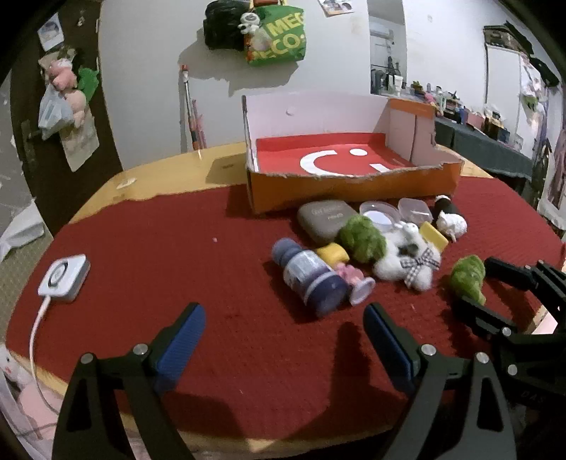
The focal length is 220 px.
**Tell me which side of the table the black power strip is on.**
The power strip is white, not black, and it is on the left side of the table.

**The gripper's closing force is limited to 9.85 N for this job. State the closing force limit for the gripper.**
The gripper's closing force limit is 9.85 N.

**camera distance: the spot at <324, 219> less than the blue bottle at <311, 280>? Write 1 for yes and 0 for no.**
0

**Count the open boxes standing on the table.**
One box

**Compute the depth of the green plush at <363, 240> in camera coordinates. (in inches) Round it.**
6 inches

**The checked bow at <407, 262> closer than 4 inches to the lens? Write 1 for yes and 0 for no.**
0

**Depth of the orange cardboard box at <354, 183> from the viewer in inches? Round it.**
7 inches

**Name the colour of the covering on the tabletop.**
The covering on the tabletop is dark red.

